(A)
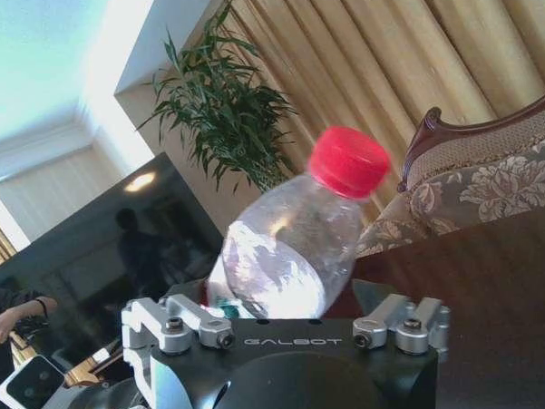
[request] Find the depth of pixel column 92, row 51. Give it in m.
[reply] 2.45
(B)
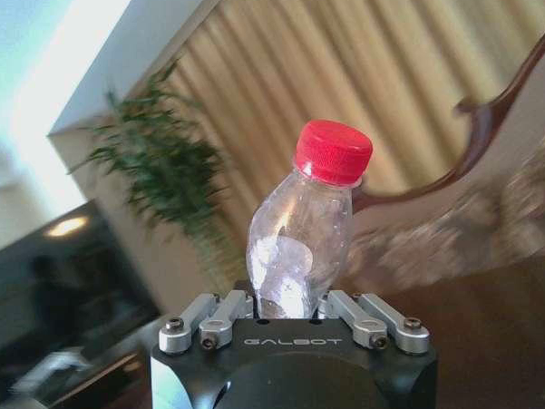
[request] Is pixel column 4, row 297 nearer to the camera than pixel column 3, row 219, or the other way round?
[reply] pixel column 4, row 297
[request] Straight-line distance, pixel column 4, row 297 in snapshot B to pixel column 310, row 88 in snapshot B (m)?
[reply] 2.31
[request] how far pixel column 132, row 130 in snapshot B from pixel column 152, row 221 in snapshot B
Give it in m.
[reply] 0.60
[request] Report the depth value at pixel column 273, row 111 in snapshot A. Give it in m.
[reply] 2.34
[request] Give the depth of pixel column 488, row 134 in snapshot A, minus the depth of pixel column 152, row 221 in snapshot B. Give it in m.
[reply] -0.71
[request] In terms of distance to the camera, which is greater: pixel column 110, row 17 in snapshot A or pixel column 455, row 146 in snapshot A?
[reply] pixel column 110, row 17 in snapshot A
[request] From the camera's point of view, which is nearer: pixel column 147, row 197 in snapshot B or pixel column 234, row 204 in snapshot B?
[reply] pixel column 147, row 197 in snapshot B
